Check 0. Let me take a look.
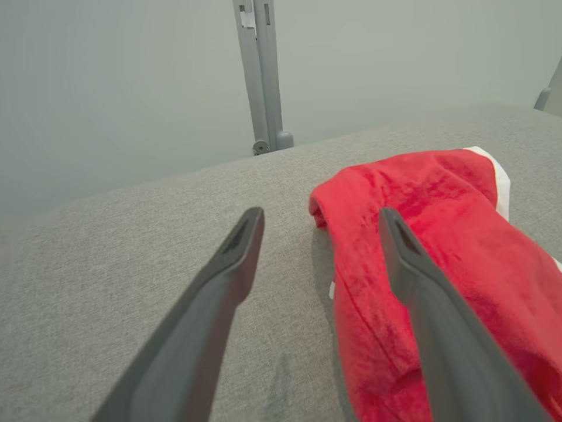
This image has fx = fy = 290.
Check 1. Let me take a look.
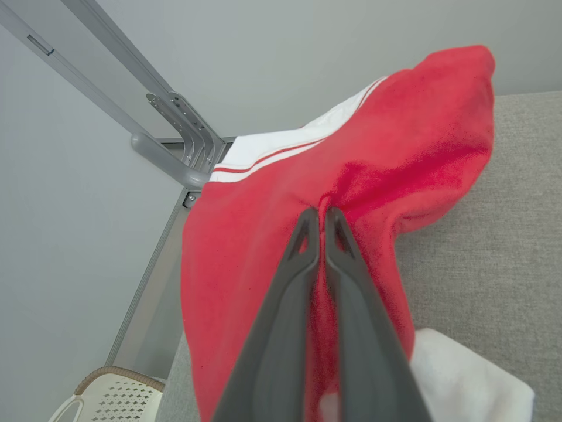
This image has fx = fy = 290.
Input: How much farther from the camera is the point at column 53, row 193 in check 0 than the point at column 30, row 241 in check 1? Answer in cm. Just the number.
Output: 12.2
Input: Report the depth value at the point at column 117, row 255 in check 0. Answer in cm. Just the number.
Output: 24.0
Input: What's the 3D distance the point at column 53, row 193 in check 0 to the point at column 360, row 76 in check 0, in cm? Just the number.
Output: 64.6
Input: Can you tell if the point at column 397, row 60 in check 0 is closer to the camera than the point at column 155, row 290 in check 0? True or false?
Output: False
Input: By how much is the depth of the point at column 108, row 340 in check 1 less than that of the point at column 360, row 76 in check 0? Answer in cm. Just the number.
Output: 11.7
